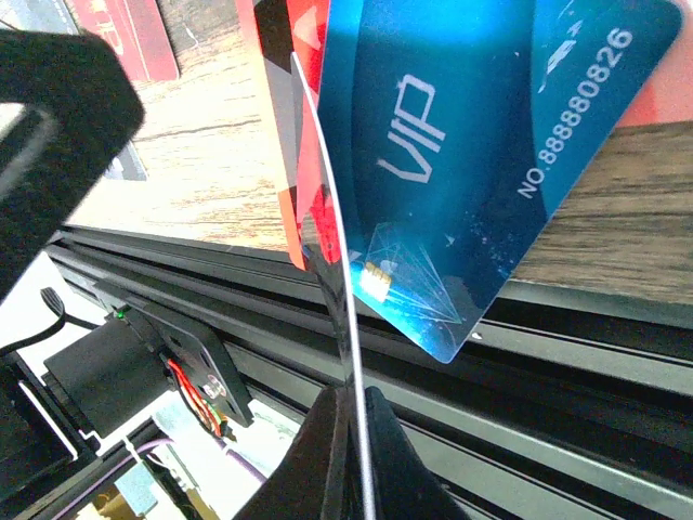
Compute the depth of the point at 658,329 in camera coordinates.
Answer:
9.3 cm
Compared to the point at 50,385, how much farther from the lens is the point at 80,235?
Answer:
16.5 cm
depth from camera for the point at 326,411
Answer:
7.9 cm
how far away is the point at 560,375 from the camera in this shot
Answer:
11.2 cm
